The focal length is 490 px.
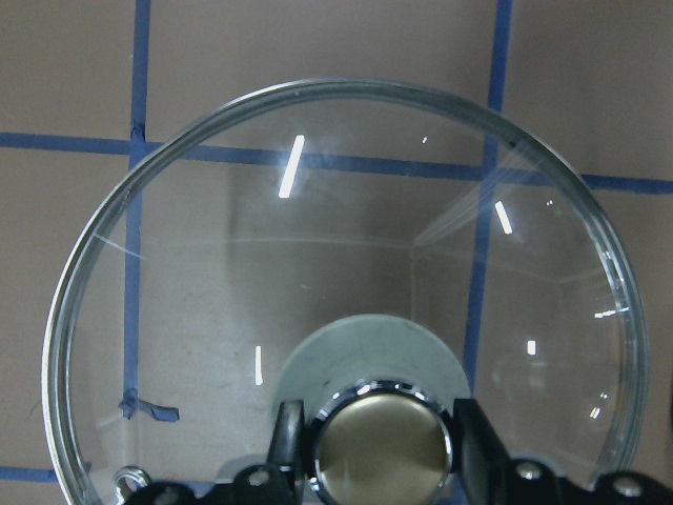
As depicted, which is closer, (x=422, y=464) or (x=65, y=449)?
(x=422, y=464)

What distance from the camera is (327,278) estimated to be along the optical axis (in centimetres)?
33.6

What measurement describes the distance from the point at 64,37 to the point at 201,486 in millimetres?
323

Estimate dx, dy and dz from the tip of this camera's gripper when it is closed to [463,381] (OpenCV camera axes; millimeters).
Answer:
(31, -13, 10)

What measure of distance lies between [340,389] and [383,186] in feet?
0.678

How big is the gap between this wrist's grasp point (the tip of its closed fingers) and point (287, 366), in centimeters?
3.6

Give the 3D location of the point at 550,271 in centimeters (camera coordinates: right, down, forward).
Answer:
(14.5, 1.4, 33.8)

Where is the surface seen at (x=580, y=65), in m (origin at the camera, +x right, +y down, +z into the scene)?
(0.160, -0.124, 0.324)

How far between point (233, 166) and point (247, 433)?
188mm

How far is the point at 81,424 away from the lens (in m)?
0.345

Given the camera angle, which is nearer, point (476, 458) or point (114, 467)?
point (476, 458)

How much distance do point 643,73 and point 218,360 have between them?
34.9cm

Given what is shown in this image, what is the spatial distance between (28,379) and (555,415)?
1.231 feet

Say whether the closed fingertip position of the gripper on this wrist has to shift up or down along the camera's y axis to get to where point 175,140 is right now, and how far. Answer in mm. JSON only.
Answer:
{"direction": "up", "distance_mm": 104}

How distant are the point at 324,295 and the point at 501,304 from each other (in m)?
0.123

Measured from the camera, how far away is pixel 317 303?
337 millimetres

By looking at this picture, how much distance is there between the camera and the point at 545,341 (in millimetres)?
343

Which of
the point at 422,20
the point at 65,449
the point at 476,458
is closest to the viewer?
the point at 476,458

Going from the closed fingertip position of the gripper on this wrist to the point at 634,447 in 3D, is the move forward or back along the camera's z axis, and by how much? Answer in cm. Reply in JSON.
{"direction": "forward", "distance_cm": 4.8}

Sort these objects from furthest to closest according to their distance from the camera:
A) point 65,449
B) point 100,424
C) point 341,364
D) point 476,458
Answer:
point 100,424 > point 65,449 > point 341,364 > point 476,458

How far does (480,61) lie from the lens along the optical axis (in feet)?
1.060

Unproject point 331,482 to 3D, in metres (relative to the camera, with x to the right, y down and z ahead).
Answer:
(-0.003, 0.065, 0.138)

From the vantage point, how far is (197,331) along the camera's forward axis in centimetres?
33.9

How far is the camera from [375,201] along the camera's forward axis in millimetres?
331

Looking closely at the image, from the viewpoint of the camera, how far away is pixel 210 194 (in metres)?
0.330

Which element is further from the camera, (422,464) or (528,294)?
(528,294)

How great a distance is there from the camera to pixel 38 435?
34.6 cm
